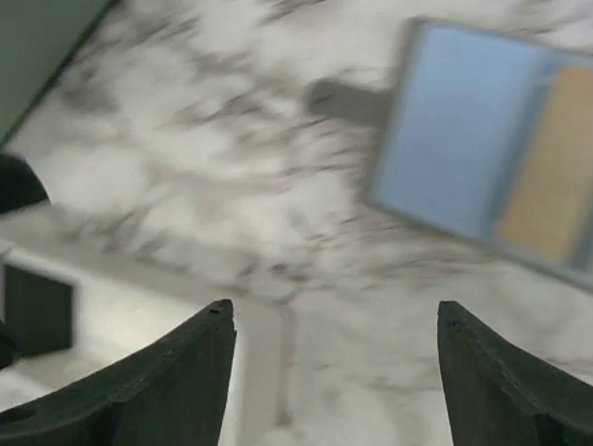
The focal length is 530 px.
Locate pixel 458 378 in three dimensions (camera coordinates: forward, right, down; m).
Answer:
(0.113, 0.036, 0.034)

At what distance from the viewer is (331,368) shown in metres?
0.319

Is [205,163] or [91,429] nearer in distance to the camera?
[91,429]

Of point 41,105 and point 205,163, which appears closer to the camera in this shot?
point 205,163

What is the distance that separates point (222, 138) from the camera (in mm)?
354

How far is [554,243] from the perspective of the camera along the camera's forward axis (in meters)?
0.245

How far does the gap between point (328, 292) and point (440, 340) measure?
18.1 cm

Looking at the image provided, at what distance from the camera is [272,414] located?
13.41 inches

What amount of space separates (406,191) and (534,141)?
0.230 ft

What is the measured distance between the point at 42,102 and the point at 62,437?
0.441m

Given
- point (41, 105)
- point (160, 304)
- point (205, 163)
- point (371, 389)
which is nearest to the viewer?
point (371, 389)

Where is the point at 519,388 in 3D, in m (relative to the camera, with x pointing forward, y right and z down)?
(0.080, 0.035, 0.026)

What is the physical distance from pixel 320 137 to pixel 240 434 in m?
0.179

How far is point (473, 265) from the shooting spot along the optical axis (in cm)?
26.9

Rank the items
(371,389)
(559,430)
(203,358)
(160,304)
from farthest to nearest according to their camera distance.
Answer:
(160,304), (371,389), (203,358), (559,430)

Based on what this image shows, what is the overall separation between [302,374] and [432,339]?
9.1 cm

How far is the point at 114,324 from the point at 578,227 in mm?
332

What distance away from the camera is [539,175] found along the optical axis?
24.8 cm

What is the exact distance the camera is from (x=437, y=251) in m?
0.279

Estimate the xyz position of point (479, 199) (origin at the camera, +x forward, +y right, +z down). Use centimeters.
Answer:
(26.2, 9.3, -1.2)

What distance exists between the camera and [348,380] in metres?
0.313

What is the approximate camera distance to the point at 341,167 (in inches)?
12.13
